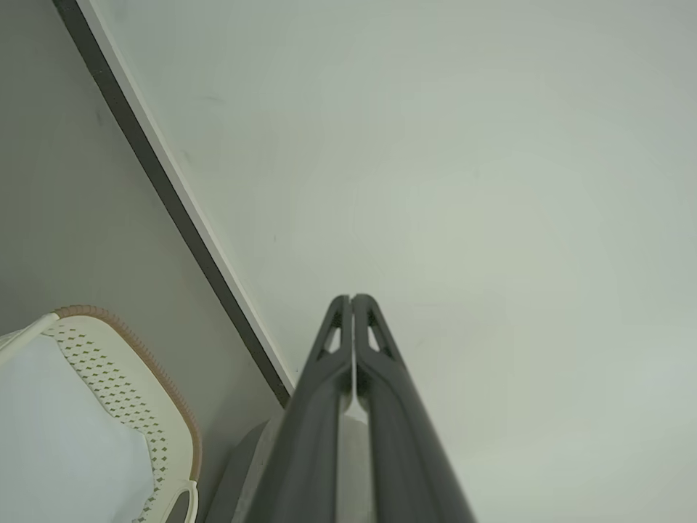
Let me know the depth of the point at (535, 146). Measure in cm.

It's about 61.8 centimetres away.

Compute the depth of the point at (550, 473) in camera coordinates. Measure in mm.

1049 millimetres from the camera.

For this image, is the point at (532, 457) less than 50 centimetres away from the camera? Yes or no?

No

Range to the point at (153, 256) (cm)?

Looks like 68.0 centimetres.

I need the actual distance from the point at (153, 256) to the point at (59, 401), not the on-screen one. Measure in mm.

Looks like 326 millimetres.

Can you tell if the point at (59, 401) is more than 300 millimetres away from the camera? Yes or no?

Yes

